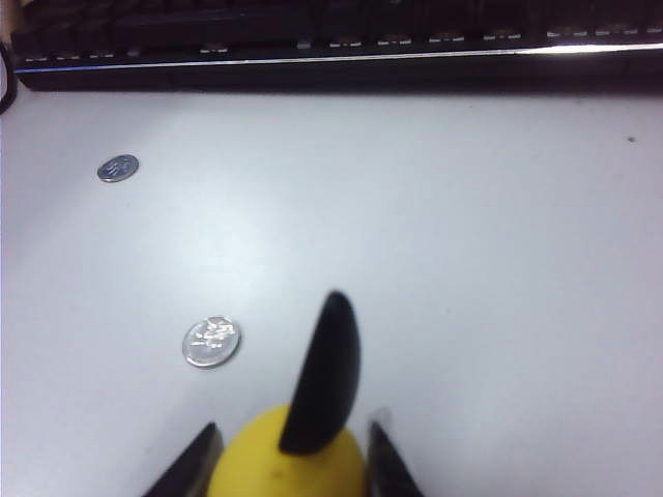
* **range to the spot at pixel (629,216):** 16.1cm
* **the spot at pixel (599,45) to the spot at pixel (507,444) straight line:** 16.1cm
* **the spot at pixel (566,332) vs the spot at pixel (435,62) farther:** The spot at pixel (435,62)
* **measured depth of the spot at pixel (364,340):** 14.3cm
* **the spot at pixel (507,444) depth estimate:** 11.8cm
* **the spot at pixel (395,369) range from camera:** 13.6cm
